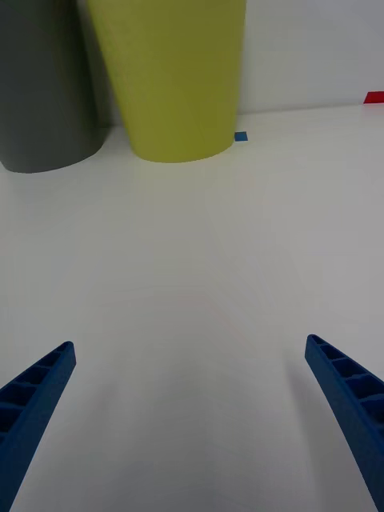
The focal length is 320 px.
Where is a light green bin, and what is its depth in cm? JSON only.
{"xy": [173, 72], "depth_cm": 35.0}
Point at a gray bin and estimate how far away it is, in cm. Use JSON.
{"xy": [45, 81], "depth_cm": 37.4}
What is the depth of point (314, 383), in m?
0.178
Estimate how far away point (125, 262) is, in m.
0.276
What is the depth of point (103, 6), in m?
0.319
